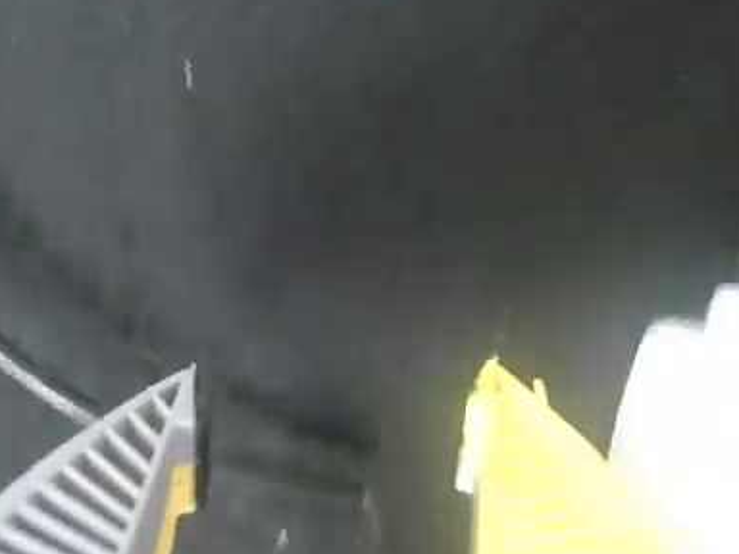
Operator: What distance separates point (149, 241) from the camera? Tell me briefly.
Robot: About 0.143 m from the camera.
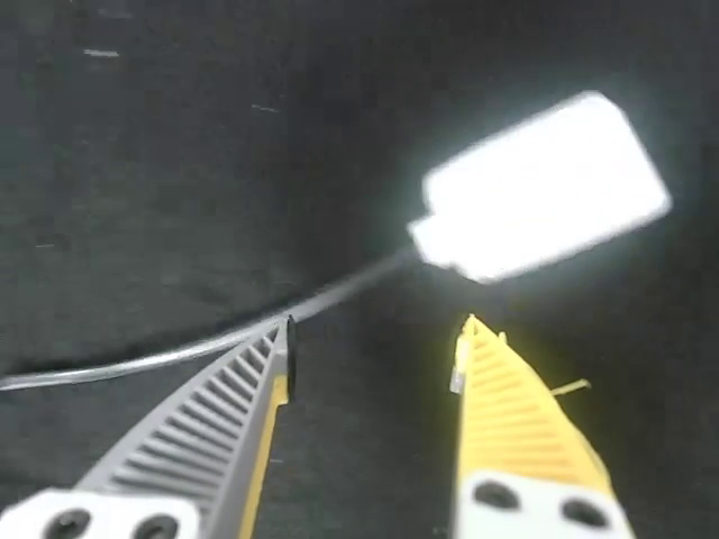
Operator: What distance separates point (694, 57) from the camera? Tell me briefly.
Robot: About 0.146 m from the camera.
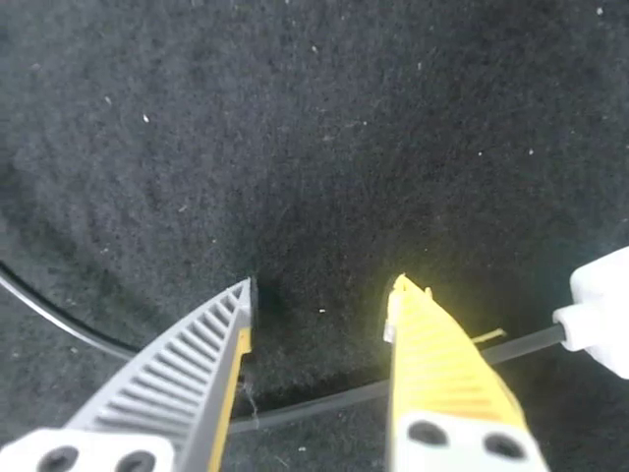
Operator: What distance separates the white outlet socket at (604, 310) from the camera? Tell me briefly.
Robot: About 0.114 m from the camera.
